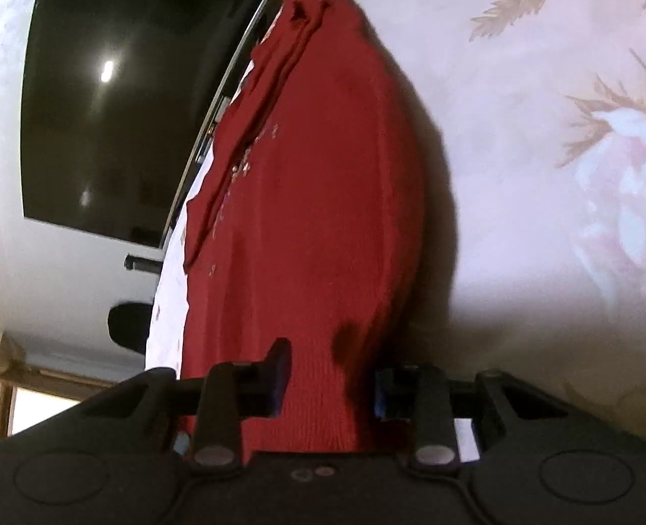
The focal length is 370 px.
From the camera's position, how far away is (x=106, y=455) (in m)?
0.05

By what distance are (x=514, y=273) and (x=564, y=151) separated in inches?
1.63

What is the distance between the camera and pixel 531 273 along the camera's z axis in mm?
100

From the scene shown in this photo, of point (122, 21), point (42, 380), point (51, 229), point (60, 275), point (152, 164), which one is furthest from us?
point (42, 380)

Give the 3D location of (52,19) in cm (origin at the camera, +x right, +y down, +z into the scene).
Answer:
(-77.6, -69.3, 67.2)

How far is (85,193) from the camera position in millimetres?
1211

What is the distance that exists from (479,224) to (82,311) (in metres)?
2.77

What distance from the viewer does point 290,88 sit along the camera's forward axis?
31.2 cm

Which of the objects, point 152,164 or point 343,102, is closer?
point 343,102

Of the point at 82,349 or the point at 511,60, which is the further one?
the point at 82,349

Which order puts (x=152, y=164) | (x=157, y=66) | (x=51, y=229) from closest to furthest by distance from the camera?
(x=157, y=66) → (x=152, y=164) → (x=51, y=229)

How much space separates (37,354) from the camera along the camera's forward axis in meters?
2.60

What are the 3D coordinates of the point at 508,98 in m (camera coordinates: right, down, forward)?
(0.064, -0.057, 0.108)

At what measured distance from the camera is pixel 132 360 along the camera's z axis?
2845 mm

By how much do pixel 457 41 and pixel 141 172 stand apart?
1.31m

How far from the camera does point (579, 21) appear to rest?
0.08 metres

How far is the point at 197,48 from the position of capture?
0.90 m

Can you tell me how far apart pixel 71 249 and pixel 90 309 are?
63.6 centimetres

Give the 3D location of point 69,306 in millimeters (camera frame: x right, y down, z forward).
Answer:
(-1784, 315, 2161)

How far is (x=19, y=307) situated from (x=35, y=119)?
1925 millimetres

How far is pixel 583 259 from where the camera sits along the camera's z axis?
8.5 cm

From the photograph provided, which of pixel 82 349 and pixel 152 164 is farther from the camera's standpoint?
pixel 82 349

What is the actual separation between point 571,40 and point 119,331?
2746 mm
